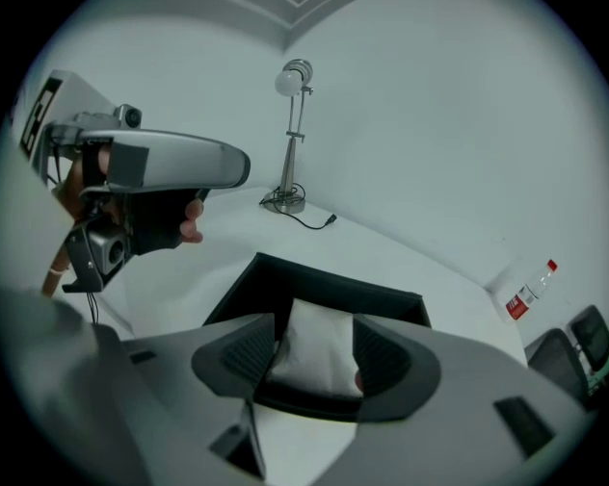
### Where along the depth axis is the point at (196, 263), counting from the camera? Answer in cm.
around 25.1 centimeters

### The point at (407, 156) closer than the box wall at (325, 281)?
no

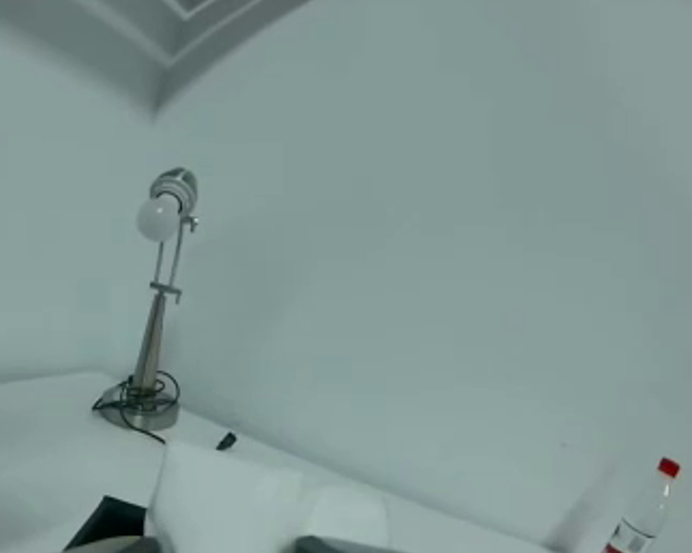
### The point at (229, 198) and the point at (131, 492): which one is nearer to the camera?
the point at (131, 492)

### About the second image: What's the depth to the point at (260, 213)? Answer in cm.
around 65.1 centimeters

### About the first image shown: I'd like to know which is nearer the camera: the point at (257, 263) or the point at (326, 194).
the point at (257, 263)

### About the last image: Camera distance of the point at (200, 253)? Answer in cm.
around 66.3 centimeters

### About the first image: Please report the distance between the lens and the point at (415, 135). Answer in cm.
around 29.5 centimeters

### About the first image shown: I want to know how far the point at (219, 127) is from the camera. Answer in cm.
around 42.6 centimeters

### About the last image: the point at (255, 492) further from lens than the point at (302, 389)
no

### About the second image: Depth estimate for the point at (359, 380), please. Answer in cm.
around 56.0 centimeters

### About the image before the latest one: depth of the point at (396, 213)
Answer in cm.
around 42.2 centimeters

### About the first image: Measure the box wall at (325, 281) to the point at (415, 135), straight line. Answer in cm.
around 48.0 centimeters

